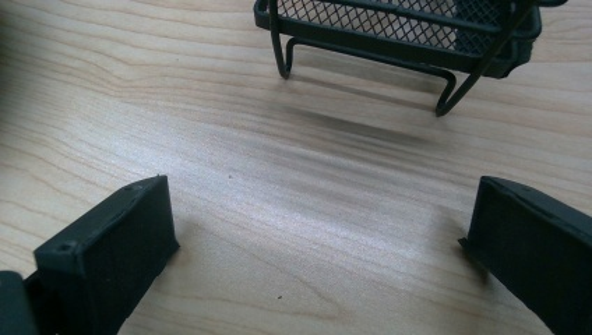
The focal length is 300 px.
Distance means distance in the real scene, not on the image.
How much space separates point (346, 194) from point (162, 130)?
72 mm

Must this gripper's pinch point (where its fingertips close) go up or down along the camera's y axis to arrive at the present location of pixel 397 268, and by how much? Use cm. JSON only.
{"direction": "down", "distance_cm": 2.4}

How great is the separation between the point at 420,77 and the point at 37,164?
0.494ft

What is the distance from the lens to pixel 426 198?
102 millimetres

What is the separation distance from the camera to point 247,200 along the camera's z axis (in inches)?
3.99

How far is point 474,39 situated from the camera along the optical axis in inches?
3.85

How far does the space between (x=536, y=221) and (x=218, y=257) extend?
82mm

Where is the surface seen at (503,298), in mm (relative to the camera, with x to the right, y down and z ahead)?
(61, 38, 87)

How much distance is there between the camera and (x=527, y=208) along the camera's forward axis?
6.5 cm

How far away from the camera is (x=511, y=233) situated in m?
0.07

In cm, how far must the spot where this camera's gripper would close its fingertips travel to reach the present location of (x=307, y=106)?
3.1

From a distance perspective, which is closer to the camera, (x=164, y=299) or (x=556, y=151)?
(x=164, y=299)

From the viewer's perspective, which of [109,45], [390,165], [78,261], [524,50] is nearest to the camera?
[78,261]

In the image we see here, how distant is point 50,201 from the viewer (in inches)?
3.99

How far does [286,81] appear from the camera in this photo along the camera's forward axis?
0.12 meters

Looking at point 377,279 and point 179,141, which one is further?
point 179,141

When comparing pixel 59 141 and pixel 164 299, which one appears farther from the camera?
pixel 59 141

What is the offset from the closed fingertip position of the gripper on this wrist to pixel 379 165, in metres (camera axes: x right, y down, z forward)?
(0.021, -0.007, -0.005)

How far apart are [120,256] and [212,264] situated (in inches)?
1.34

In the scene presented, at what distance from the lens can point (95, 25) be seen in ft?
0.46

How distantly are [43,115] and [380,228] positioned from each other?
13.3 centimetres

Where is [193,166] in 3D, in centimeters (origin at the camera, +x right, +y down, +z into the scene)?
(-3.6, 0.0, 10.7)

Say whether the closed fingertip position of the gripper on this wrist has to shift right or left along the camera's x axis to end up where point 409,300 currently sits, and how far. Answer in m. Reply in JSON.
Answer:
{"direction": "right", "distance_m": 0.024}

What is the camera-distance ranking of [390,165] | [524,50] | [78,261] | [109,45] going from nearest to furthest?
[78,261], [524,50], [390,165], [109,45]

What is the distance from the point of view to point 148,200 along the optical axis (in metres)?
0.07

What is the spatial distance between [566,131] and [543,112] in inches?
0.41

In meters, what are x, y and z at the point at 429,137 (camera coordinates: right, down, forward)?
(0.050, -0.011, 0.112)
